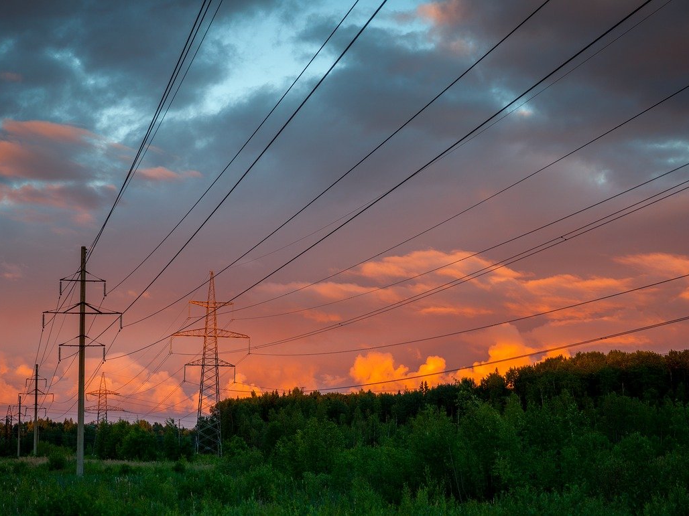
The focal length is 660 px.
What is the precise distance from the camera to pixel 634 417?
7882 cm

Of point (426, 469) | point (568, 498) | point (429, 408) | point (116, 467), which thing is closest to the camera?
point (568, 498)

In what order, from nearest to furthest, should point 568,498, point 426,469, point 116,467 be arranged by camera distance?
point 568,498 → point 426,469 → point 116,467

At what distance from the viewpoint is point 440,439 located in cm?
3529

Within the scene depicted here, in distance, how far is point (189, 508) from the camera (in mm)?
27382

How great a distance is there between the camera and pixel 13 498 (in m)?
32.5

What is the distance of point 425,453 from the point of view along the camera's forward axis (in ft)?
117

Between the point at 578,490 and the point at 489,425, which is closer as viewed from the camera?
the point at 578,490

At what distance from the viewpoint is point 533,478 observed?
102 ft

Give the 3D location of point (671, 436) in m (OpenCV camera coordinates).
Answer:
(33.85, 18.54, 69.56)

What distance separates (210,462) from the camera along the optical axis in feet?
245

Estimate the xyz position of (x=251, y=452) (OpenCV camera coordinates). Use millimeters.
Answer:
(-7269, 15176, 51225)

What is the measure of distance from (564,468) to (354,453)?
53.9 feet

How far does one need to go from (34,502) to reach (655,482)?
26.0 metres

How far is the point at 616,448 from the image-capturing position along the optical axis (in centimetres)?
3695

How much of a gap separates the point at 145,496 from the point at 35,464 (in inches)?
1345

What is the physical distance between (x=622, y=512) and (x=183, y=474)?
121ft

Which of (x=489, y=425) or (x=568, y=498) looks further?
(x=489, y=425)

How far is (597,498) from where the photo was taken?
83.2 feet

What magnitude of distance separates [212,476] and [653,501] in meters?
21.1

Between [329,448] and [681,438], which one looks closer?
[329,448]

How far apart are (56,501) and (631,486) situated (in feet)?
70.7

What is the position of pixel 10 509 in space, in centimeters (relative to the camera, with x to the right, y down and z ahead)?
(-1396, 1055, 2732)
